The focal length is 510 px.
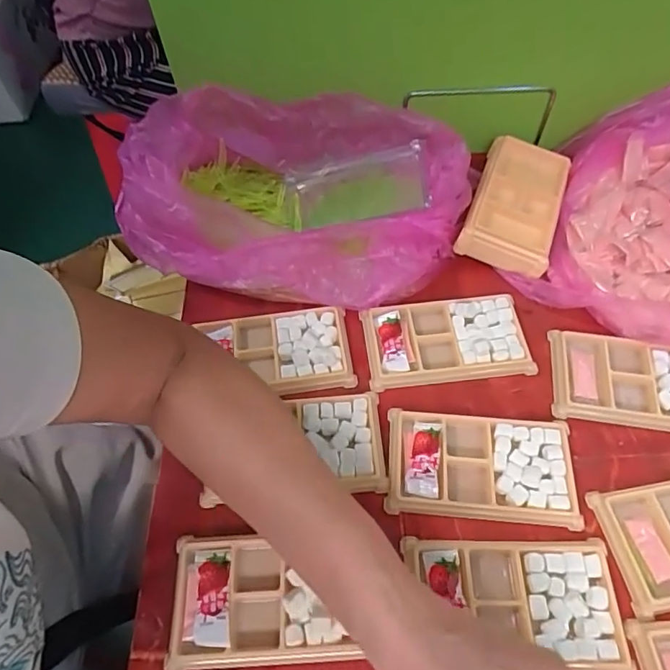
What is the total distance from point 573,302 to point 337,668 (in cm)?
33.5

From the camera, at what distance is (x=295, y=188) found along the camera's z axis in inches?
20.74

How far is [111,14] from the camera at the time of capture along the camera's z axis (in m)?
0.942

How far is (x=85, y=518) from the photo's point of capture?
471 millimetres

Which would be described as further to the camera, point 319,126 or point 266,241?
point 319,126

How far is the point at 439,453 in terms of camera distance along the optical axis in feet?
1.240

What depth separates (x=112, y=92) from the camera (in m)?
1.048

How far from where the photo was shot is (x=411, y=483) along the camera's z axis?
37.7 centimetres

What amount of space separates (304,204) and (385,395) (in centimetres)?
22.7

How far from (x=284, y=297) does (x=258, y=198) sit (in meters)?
0.123

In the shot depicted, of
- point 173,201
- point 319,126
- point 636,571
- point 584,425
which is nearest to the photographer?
point 636,571

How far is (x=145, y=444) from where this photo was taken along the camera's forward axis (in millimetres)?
527

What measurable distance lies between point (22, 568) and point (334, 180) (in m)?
0.414

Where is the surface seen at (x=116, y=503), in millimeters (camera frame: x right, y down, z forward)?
(-206, 158, 485)

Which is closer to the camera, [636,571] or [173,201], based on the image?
[636,571]

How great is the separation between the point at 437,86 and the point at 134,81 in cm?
78.7

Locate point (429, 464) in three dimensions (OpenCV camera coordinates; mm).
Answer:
(69, 94, 375)

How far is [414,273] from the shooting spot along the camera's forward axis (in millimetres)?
440

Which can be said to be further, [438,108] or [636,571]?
[438,108]

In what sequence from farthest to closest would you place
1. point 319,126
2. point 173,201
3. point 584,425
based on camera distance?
point 319,126 → point 173,201 → point 584,425

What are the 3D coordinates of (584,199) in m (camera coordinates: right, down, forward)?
(0.238, -0.130, 0.482)

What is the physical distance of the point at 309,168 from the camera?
1.714 ft

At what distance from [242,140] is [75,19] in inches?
27.76
